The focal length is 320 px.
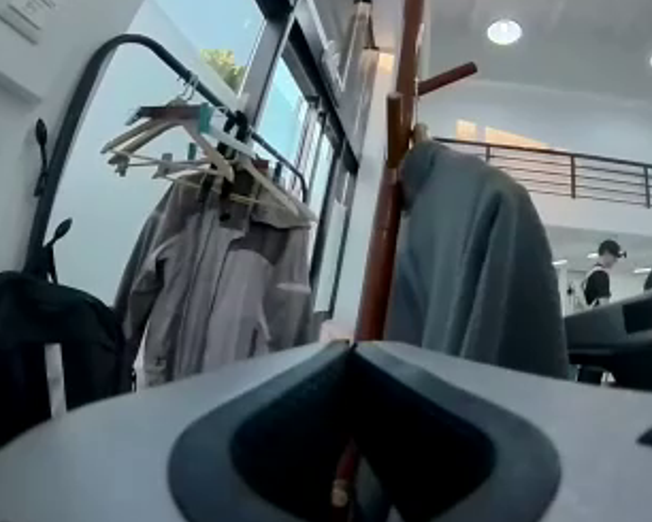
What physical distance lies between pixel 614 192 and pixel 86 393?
6.21m

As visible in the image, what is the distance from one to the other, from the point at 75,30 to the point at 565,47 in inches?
241.59

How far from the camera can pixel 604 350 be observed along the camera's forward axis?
0.16 metres

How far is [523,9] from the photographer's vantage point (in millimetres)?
3254

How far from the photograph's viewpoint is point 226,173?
564 millimetres

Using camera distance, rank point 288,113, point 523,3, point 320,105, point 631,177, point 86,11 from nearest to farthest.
point 86,11, point 288,113, point 320,105, point 523,3, point 631,177

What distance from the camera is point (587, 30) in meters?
3.26

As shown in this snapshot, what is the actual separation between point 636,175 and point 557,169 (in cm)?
131.6

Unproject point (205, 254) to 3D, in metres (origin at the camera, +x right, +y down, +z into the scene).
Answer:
(-0.346, -0.011, 0.914)

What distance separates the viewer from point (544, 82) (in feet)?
13.42

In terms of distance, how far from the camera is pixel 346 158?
3365 millimetres

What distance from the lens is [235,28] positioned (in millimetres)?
1278

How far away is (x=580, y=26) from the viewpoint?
322.3 cm

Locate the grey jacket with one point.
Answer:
[469,254]

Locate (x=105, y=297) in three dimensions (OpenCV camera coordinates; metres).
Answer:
(-0.726, 0.146, 0.987)

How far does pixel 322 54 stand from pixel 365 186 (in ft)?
6.88

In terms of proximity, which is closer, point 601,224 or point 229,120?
point 229,120

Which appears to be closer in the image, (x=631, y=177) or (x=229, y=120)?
(x=229, y=120)
